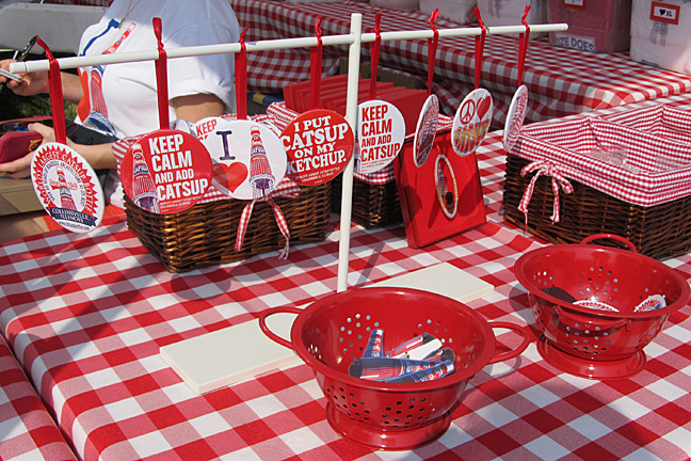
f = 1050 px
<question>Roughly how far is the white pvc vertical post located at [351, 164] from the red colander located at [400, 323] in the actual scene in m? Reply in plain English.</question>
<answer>Roughly 0.3 meters.</answer>
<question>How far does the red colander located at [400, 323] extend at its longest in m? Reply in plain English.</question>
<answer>I'd say 0.4 meters.</answer>
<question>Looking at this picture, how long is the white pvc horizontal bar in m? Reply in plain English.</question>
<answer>That's around 0.8 meters.</answer>
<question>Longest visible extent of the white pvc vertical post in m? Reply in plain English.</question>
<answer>close to 0.4 meters</answer>
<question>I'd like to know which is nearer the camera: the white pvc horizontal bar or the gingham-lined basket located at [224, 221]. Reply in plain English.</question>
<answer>Looks like the white pvc horizontal bar.</answer>
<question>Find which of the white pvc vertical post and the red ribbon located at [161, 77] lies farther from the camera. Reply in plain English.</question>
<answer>The white pvc vertical post is deeper.</answer>
